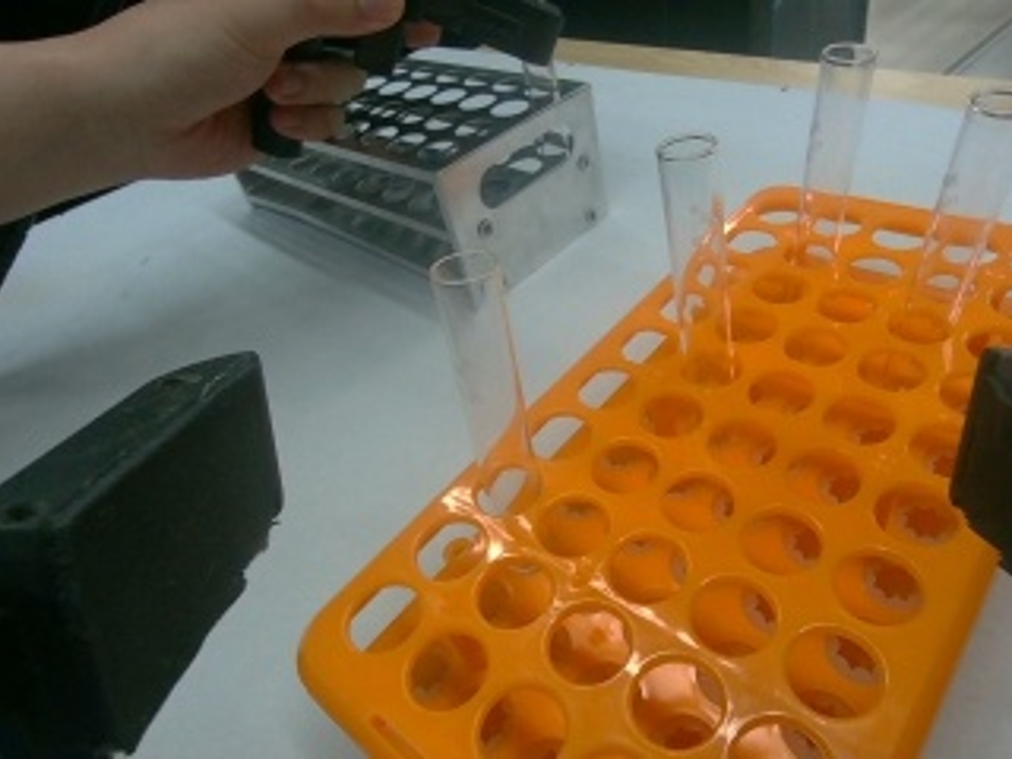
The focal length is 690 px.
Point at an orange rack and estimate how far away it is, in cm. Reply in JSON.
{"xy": [716, 605], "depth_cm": 15.5}
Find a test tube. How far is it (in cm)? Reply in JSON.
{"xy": [849, 61], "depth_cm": 19.4}
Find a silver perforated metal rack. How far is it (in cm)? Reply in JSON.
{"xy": [460, 172], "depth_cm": 29.7}
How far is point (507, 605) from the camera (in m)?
0.17
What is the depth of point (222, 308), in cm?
38.2
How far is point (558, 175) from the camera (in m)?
0.34
